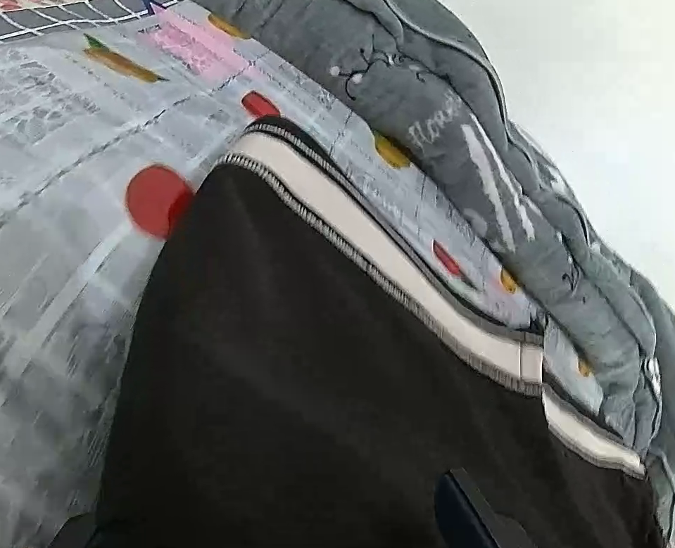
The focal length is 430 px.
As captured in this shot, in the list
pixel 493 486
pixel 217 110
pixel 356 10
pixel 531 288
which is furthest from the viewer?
pixel 531 288

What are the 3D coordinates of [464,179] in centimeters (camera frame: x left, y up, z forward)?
(-15.8, 12.1, 51.9)

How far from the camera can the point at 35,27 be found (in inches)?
8.15

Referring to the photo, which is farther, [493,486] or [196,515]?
[493,486]

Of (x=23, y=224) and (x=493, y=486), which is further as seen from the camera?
(x=493, y=486)

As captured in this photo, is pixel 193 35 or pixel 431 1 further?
pixel 431 1

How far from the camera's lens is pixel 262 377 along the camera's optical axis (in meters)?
0.127

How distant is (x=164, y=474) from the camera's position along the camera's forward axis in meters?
0.087

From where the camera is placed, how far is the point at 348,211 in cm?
24.8

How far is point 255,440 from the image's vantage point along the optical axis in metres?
0.110

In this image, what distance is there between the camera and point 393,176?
482 mm

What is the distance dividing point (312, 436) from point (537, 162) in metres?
0.611

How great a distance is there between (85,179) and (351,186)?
0.159 m

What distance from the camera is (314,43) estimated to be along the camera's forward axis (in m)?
0.483

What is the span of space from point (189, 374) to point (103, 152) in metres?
0.118

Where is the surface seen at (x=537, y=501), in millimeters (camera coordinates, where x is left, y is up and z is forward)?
(-119, -123, 204)

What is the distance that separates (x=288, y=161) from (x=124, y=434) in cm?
17.5

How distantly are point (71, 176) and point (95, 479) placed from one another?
0.116 metres

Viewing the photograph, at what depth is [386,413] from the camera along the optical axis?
0.158 m

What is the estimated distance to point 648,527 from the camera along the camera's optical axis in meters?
0.363

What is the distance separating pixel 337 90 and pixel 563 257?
0.381 meters

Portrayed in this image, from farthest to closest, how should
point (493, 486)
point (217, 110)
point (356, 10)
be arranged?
point (356, 10) > point (217, 110) > point (493, 486)

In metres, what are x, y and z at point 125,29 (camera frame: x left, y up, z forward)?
(0.168, 0.220, 0.296)
